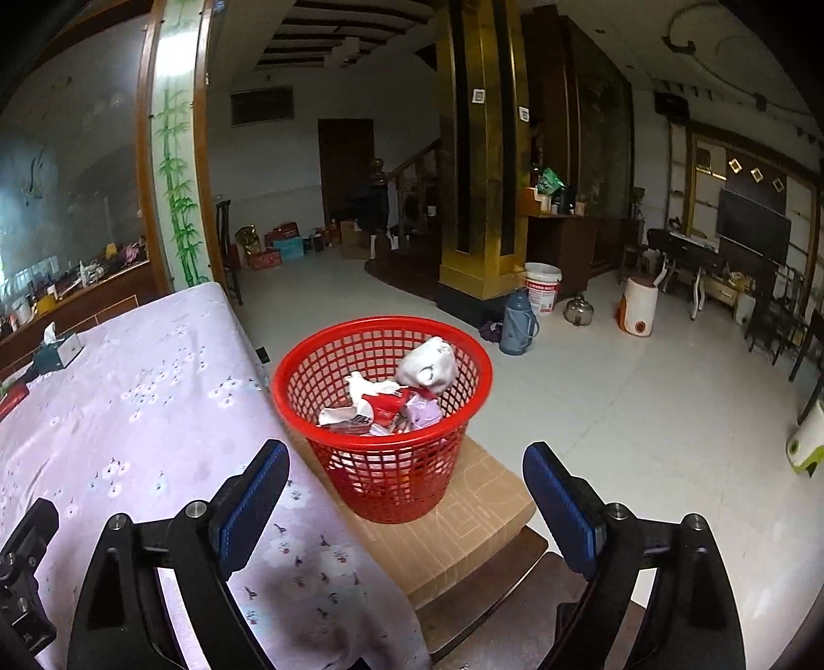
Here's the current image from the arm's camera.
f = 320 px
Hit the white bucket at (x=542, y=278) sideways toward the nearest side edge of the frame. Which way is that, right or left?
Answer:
Right
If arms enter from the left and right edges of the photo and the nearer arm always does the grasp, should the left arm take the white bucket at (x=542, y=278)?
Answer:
No
